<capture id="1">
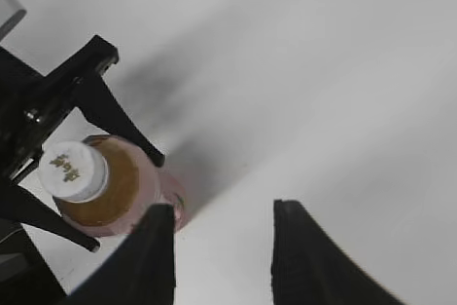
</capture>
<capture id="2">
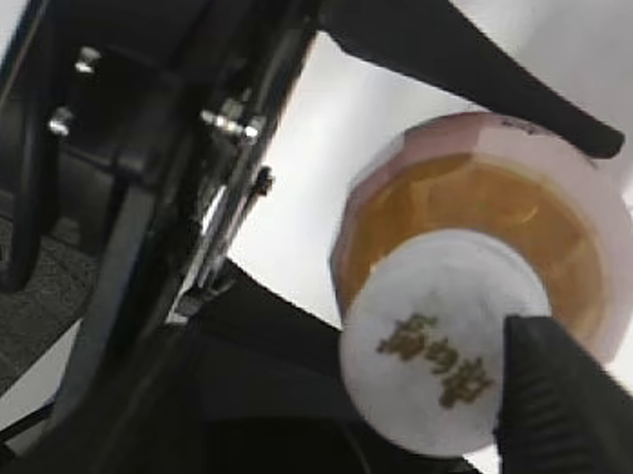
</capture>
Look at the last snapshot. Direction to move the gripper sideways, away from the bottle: left.
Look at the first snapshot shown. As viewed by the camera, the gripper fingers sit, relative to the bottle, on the right.
